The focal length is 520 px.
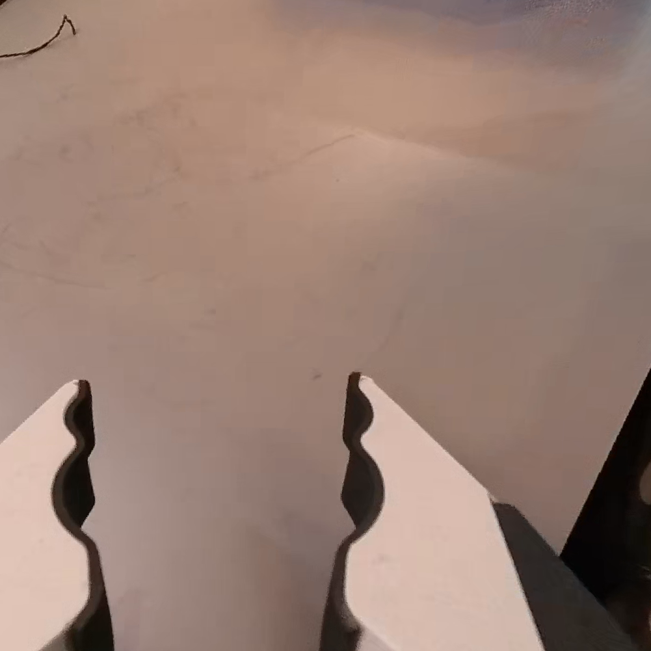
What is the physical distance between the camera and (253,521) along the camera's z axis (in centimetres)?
19.7

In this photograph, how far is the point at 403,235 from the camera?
0.287 m

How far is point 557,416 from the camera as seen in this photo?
0.234 metres

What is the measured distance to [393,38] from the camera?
375 millimetres

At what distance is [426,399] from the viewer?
235 millimetres

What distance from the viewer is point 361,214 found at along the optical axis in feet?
0.963

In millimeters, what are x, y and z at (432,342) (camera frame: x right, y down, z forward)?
(44, 12, 251)

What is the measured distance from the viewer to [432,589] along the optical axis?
0.072 meters

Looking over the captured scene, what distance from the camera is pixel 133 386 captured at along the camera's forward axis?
0.229m

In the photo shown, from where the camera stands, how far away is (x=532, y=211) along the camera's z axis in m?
0.297

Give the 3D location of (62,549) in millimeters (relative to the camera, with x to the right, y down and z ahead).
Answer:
(-40, 34, 68)
